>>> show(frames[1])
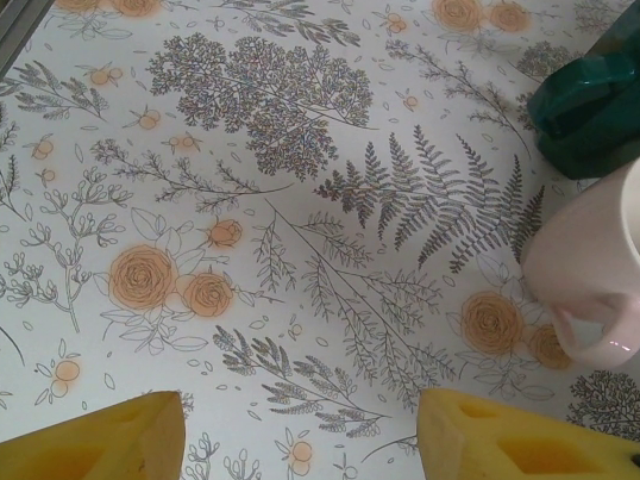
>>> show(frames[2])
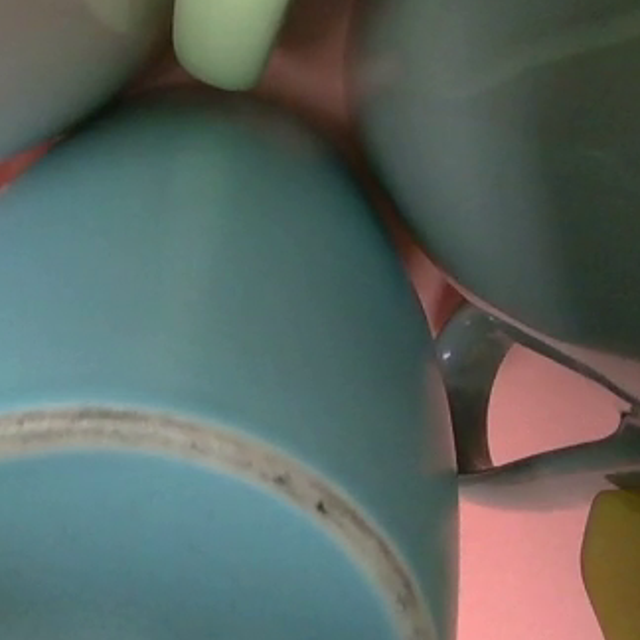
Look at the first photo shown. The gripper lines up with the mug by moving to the right.
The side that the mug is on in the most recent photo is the left.
